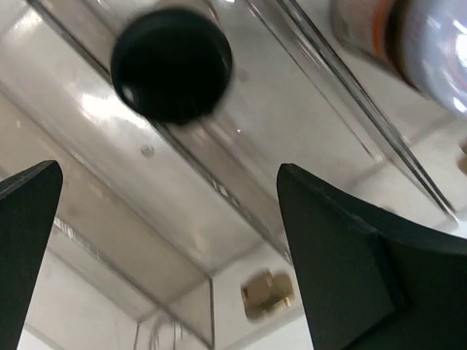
> Should the hand be moved left or right to match up with the white-lidded jar @ (450, 42)?
right
